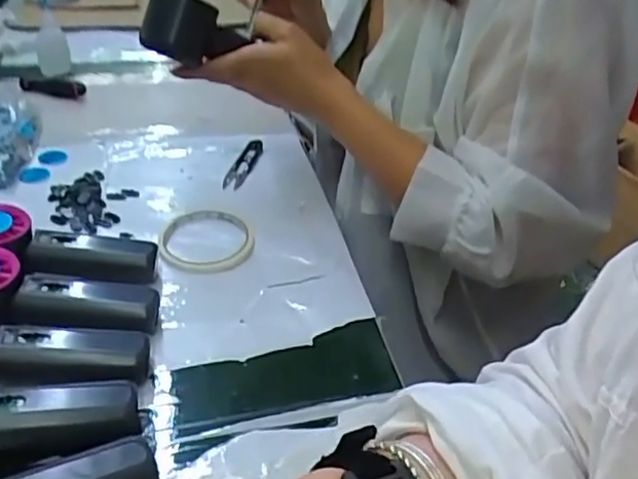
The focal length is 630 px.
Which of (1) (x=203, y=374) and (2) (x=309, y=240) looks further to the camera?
(2) (x=309, y=240)

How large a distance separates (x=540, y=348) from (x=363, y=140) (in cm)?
27.9

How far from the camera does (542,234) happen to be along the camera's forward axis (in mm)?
515

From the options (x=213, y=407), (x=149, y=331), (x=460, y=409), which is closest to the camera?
(x=460, y=409)

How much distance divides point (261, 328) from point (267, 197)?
19.6 cm

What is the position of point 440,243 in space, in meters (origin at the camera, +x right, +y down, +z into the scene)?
(0.104, 0.003, 0.545)

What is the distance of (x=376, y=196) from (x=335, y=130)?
0.277 ft

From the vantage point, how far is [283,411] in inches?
17.09

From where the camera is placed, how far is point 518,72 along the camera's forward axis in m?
0.486

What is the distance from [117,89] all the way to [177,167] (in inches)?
9.45

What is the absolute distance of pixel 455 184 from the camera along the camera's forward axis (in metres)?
0.532

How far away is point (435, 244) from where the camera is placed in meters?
0.550

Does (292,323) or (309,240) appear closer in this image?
(292,323)

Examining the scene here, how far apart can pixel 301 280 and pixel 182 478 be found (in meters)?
0.213

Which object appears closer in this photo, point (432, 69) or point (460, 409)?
point (460, 409)

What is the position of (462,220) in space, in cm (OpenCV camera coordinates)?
(11.8, -1.6, 52.2)

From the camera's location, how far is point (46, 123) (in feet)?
2.722

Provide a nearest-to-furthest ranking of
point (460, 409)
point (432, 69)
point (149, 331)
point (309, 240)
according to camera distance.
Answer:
1. point (460, 409)
2. point (149, 331)
3. point (432, 69)
4. point (309, 240)

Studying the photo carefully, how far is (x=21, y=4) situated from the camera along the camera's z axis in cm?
109.0

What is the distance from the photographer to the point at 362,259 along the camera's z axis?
0.630m

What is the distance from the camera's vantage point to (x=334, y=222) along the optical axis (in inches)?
24.53

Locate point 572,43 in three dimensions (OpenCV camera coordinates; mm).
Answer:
(187, -144, 467)

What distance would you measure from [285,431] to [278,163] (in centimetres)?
37.1
